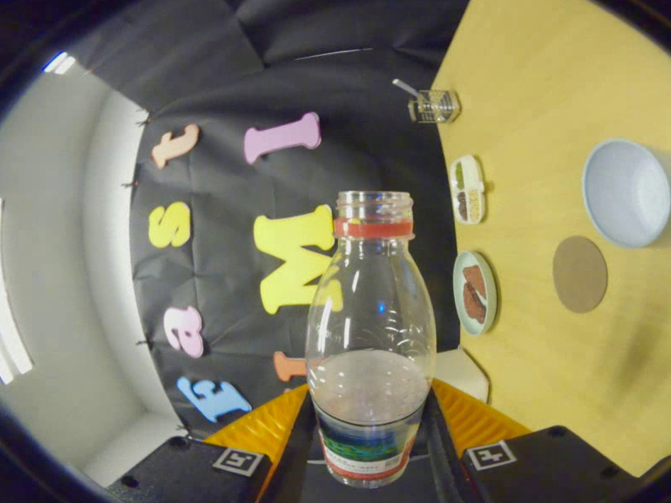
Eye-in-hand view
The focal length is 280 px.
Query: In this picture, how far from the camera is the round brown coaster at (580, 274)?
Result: Around 0.215 metres.
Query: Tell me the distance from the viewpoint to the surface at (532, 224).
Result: Around 0.313 metres.
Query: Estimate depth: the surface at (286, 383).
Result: Around 0.892 metres.
